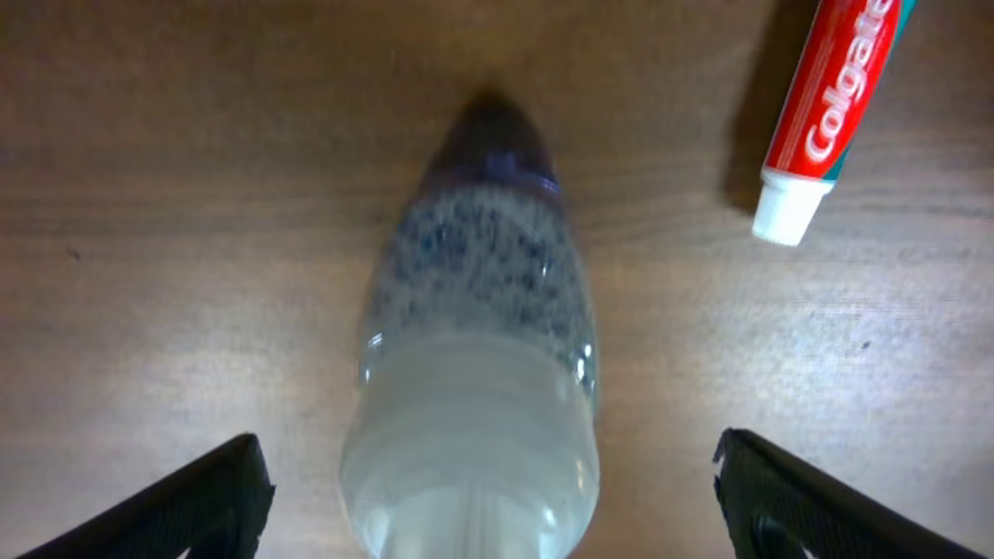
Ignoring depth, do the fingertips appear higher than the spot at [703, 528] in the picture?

Yes

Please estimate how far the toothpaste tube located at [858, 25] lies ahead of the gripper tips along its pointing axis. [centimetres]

9.1cm

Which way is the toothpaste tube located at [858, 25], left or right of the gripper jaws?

Right

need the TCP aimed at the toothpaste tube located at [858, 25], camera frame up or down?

Up

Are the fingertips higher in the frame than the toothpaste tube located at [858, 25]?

No

